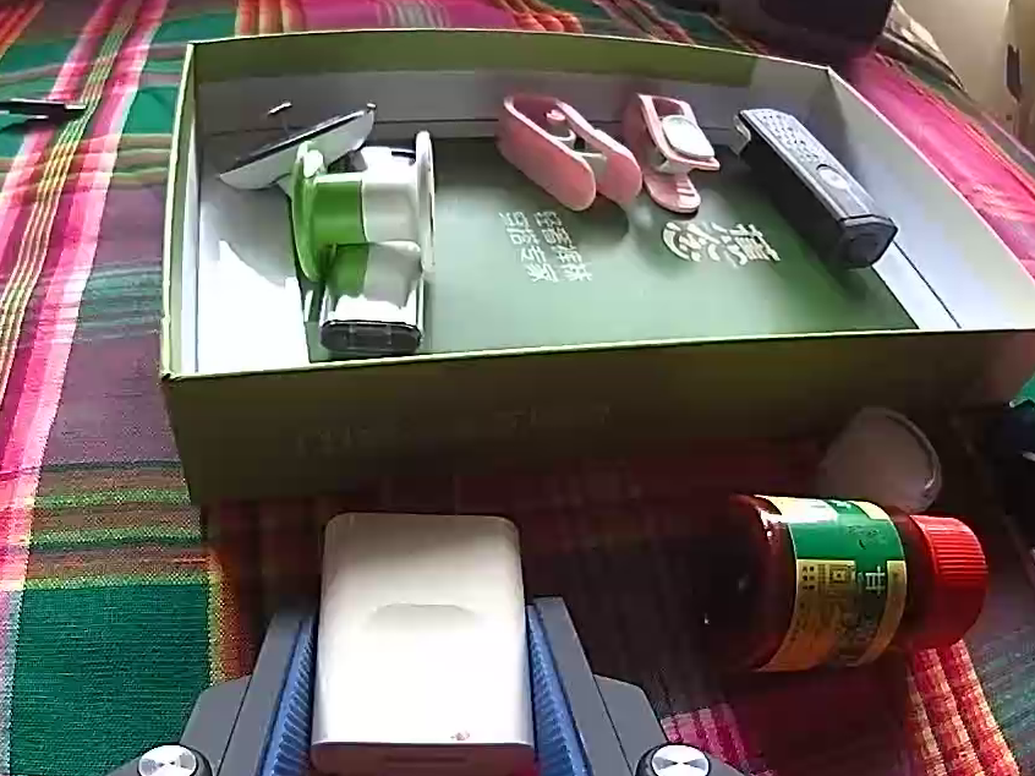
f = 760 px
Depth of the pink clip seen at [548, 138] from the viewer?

Around 8.2 inches.

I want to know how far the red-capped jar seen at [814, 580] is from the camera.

Around 4.3 inches.

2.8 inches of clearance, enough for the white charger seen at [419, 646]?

Yes.

